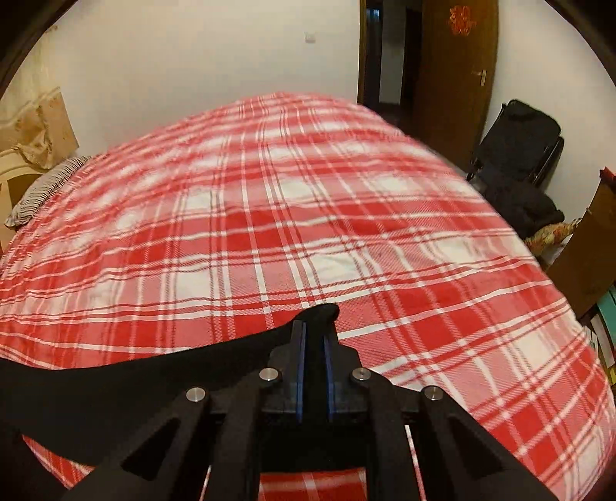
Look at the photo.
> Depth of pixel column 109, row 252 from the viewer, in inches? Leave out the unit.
12
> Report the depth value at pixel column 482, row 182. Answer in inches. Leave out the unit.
53
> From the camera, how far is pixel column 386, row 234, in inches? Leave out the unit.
12
